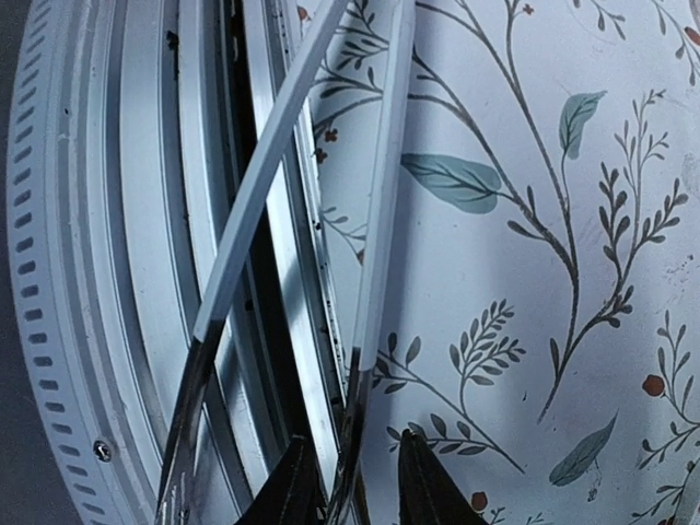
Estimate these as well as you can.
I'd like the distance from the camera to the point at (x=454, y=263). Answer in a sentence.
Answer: The camera is separated from the point at (x=454, y=263) by 10cm.
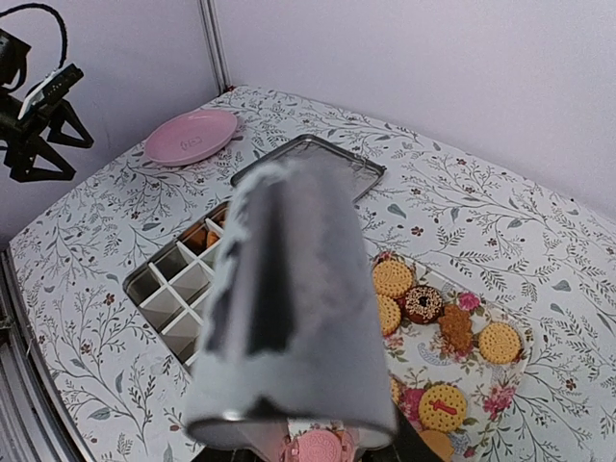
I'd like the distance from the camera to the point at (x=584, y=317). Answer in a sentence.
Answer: The camera is separated from the point at (x=584, y=317) by 30cm.
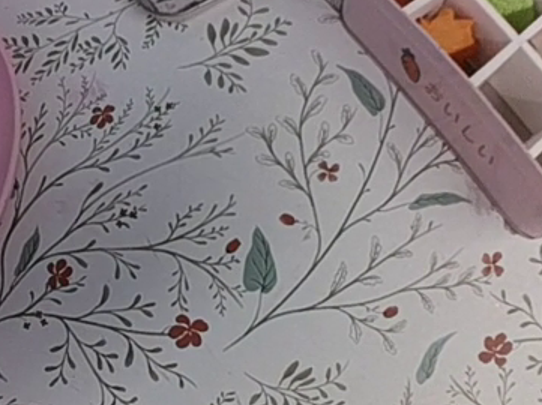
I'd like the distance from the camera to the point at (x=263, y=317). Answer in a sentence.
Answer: The camera is separated from the point at (x=263, y=317) by 25cm.
